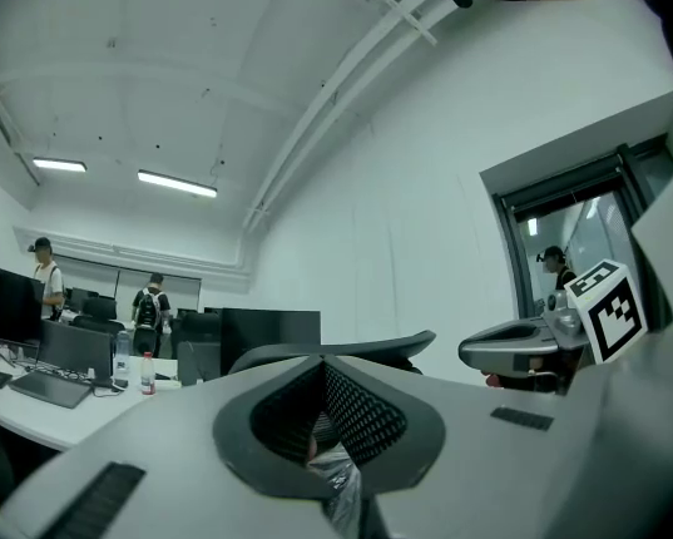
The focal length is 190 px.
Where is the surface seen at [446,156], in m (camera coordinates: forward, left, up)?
(0.858, -0.608, 0.603)

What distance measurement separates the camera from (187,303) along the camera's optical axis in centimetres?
321.3

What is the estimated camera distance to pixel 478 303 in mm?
707

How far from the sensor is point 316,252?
188.0cm

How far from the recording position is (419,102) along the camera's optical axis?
1.004m

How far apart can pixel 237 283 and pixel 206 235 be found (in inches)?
49.26

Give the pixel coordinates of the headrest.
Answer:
(357, 346)

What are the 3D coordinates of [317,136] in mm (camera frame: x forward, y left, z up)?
(1596, 165, 1306)

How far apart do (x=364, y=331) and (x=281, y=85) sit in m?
2.529

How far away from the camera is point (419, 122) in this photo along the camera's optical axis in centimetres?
100.8

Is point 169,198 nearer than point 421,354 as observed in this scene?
No

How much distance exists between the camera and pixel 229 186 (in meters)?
3.008

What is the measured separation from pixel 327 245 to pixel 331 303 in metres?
0.542

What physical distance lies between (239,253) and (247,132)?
7.534 ft

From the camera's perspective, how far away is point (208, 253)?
10.613ft

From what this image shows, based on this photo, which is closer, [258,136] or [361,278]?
[361,278]

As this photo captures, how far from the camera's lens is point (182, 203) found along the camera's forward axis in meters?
2.905

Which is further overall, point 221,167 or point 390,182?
point 221,167
